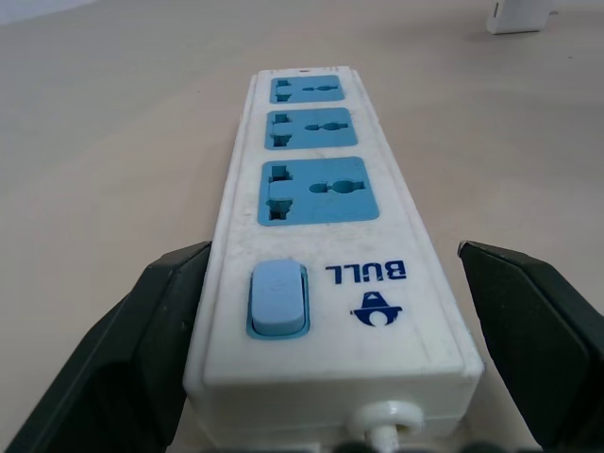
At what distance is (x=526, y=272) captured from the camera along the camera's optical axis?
0.07 m

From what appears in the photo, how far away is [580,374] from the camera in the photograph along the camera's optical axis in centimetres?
5.9

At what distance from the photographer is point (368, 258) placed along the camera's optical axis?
0.09 metres

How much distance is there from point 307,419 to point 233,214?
0.05m

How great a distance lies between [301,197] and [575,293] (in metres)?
0.07

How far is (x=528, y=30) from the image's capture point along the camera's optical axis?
318 mm

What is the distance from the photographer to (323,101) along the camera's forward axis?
161 mm

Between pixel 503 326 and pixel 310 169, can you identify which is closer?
pixel 503 326

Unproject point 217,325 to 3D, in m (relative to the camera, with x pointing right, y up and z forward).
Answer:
(-0.017, -0.019, 0.073)

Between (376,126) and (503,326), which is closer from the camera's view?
(503,326)

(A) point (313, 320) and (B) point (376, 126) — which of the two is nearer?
(A) point (313, 320)

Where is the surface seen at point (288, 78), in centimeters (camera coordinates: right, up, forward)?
(-0.7, 7.4, 18.4)

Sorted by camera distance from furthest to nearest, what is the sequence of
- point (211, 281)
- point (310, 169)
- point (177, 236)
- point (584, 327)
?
point (177, 236) > point (310, 169) > point (211, 281) > point (584, 327)

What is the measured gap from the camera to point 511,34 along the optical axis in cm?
32.4

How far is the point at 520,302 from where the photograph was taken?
2.89 inches

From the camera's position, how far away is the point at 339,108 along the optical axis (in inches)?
6.11

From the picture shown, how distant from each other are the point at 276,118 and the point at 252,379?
111 mm

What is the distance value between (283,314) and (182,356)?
0.078 feet

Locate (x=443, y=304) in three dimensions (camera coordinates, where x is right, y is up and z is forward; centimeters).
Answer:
(2.8, -1.5, 7.5)

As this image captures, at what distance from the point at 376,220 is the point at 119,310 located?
0.06 metres

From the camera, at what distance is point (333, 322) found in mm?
74

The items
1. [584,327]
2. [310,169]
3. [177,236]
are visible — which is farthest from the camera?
[177,236]

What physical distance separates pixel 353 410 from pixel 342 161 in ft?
0.24
